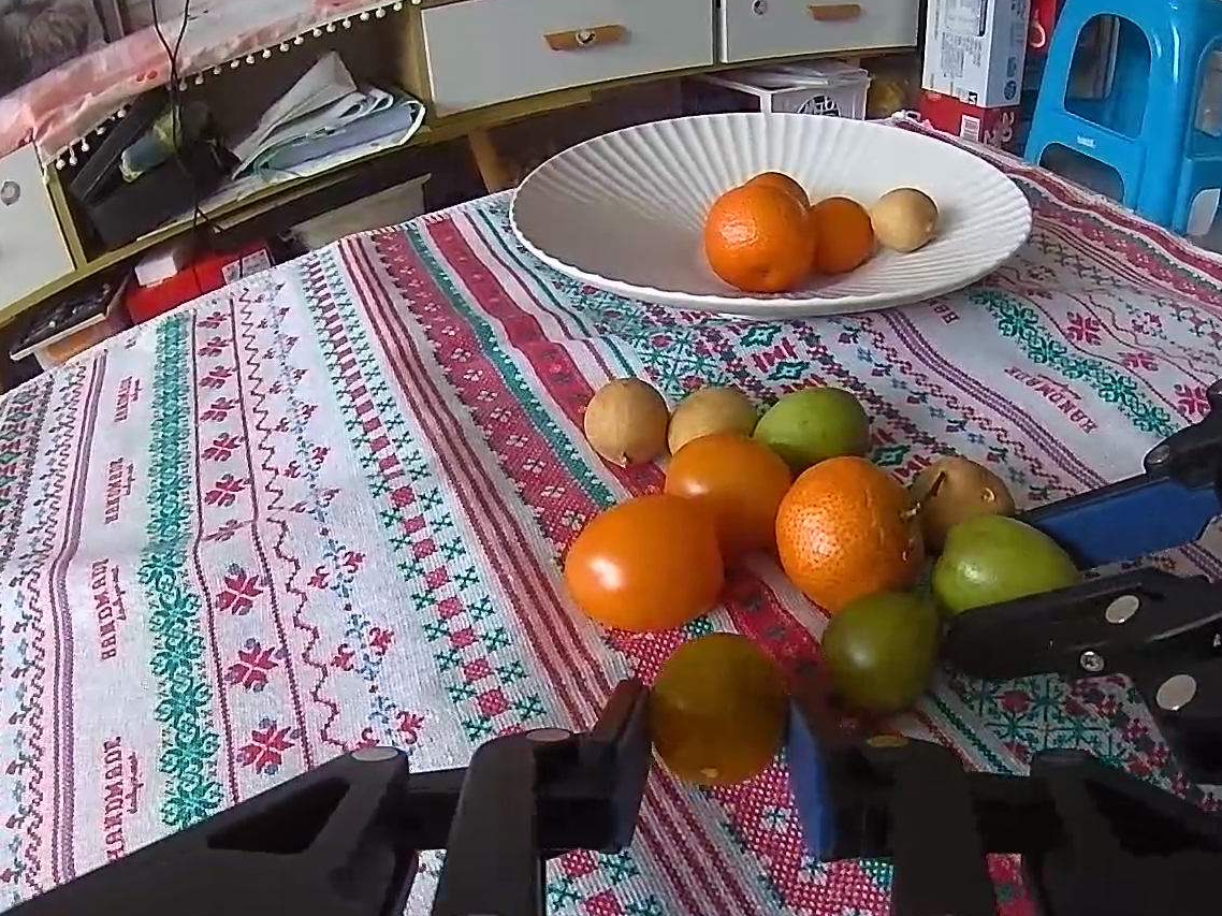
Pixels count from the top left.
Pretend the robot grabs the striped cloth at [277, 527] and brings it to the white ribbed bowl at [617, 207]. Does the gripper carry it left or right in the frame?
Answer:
Right
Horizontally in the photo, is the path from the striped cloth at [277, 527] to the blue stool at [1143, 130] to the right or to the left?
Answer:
Right
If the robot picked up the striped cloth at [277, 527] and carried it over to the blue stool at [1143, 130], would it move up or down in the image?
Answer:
Up
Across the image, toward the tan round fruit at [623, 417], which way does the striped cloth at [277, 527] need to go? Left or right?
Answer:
Right
